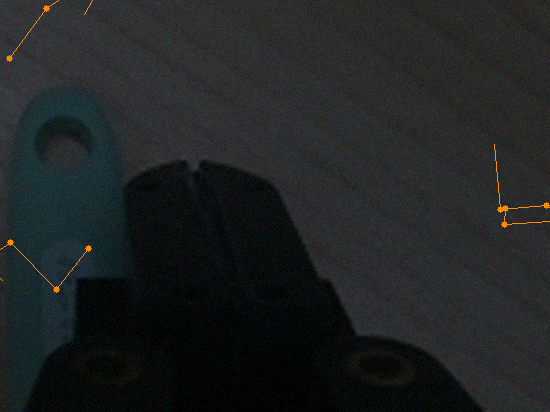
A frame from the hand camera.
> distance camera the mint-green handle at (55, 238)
105 millimeters
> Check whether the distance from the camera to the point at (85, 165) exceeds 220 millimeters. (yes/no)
no
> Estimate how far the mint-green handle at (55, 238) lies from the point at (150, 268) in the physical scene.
29 millimeters
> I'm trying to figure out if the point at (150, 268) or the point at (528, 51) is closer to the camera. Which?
the point at (150, 268)
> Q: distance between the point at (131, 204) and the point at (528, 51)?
73 millimeters
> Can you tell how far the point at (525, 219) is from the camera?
130 millimeters
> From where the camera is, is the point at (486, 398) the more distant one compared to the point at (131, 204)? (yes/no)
yes
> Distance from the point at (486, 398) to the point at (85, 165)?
65 millimeters
